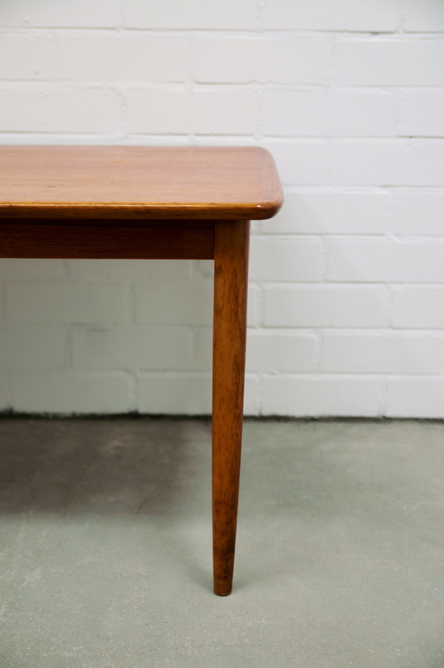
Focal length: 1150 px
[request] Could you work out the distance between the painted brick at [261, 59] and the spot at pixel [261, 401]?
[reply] 64 cm.
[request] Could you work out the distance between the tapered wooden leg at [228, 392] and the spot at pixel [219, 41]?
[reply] 71 cm.
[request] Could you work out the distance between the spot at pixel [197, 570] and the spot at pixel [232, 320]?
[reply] 42 cm.
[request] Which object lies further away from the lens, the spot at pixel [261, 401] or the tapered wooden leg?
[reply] The spot at pixel [261, 401].
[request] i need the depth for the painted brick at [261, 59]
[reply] 203 cm.
